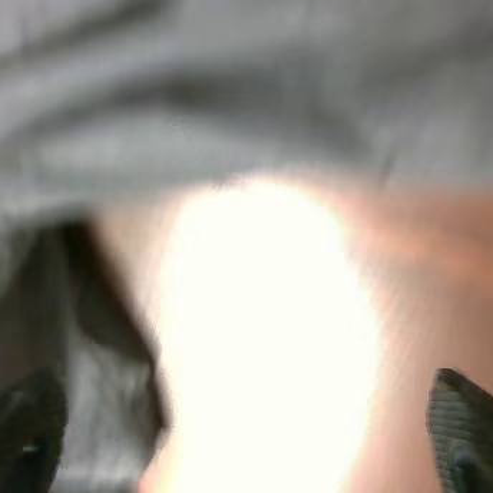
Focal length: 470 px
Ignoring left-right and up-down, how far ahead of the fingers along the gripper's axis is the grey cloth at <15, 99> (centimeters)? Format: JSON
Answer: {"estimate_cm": 15.8}
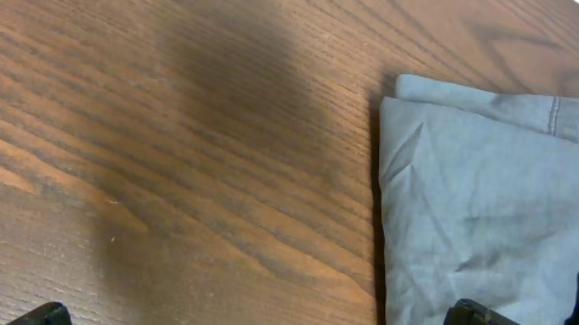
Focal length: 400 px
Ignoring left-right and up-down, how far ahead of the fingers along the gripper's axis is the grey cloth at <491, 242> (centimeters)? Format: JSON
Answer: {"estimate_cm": 14.7}
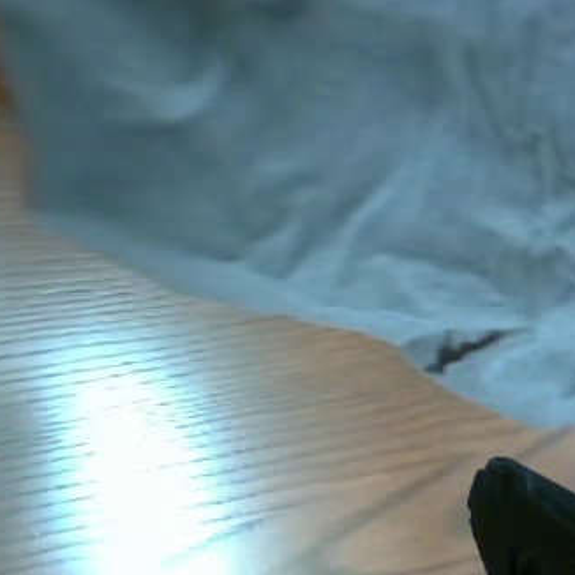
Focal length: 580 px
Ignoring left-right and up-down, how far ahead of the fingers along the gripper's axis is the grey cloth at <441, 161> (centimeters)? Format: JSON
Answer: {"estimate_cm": 16.8}
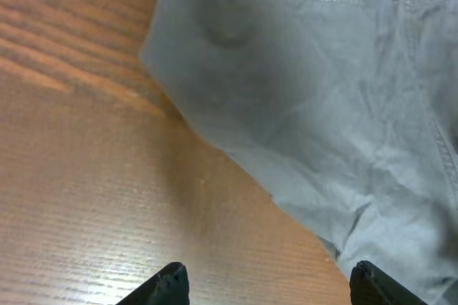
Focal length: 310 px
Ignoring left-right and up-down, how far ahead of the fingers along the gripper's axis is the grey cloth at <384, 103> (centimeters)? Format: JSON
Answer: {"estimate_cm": 19.8}
